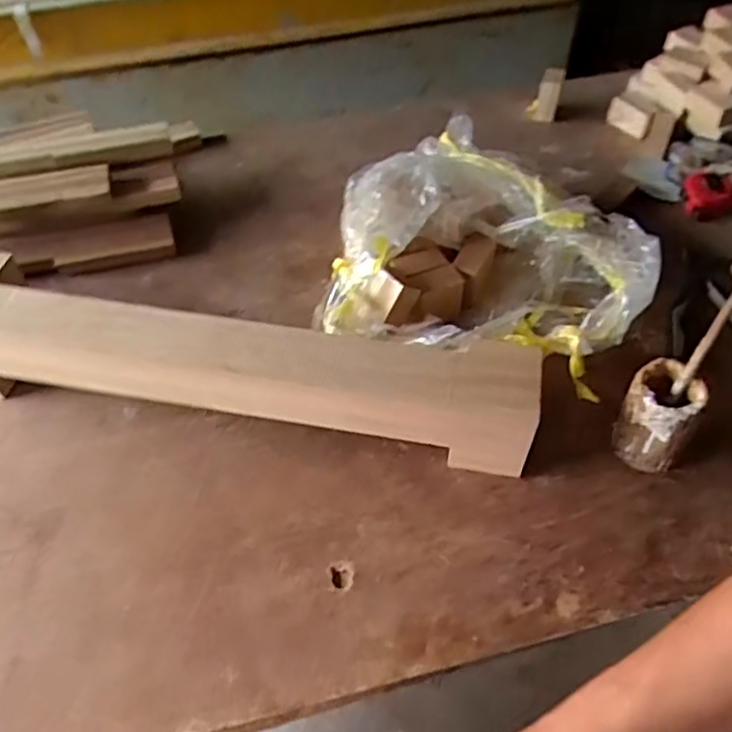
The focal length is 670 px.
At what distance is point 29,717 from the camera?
519mm

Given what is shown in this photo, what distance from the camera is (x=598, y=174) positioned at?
0.877m

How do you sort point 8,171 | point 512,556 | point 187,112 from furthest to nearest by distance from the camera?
point 187,112 → point 8,171 → point 512,556

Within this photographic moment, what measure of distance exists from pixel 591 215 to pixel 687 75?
13.00 inches

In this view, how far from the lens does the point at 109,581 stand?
0.596 metres

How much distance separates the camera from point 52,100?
179.2 cm

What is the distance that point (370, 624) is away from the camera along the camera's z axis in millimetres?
562

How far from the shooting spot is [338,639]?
0.555m

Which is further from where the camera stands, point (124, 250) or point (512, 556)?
point (124, 250)

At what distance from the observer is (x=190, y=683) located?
1.749 ft

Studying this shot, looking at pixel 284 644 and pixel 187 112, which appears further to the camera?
pixel 187 112

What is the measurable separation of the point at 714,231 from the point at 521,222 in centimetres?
25.2

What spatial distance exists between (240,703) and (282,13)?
1193 millimetres

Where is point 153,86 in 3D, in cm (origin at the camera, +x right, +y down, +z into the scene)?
(-52.4, -68.8, 166.1)

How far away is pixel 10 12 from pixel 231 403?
1.549 m

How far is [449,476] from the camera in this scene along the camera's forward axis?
652mm

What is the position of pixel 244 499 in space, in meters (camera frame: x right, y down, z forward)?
(-0.116, 0.127, 0.641)

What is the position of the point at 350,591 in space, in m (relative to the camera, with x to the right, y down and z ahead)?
(-0.013, 0.194, 0.580)

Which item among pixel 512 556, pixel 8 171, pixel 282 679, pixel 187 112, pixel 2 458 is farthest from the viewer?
pixel 187 112

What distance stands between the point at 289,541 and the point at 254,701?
136mm

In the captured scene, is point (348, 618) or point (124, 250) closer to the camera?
point (348, 618)

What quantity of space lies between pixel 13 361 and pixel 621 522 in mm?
592

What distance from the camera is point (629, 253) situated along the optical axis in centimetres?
69.5
